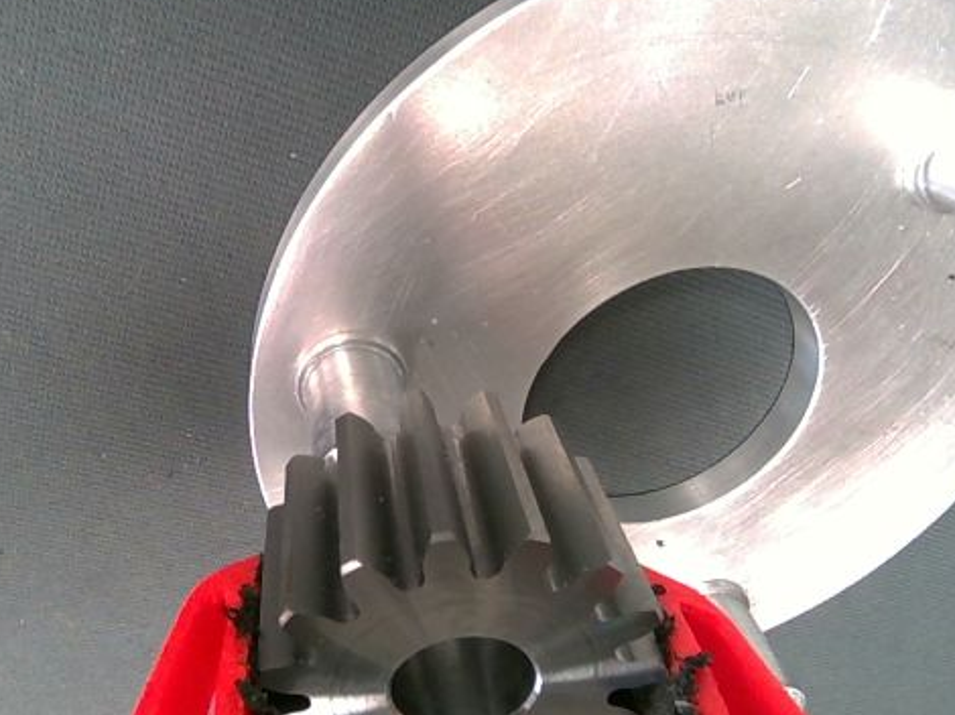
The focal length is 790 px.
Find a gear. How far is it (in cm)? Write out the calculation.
Location: (460, 600)
Edges: (262, 593), (656, 606)
Apparent span = √((656 − 262)² + (606 − 593)²) = 394 px
Physical span ≈ 3.9 cm
Depth = focal length × physical span / apparent span = 790 × 3.9 / 394 = 7.8 cm
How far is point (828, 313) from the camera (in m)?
0.12
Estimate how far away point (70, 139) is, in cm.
10.1
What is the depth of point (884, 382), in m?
0.13
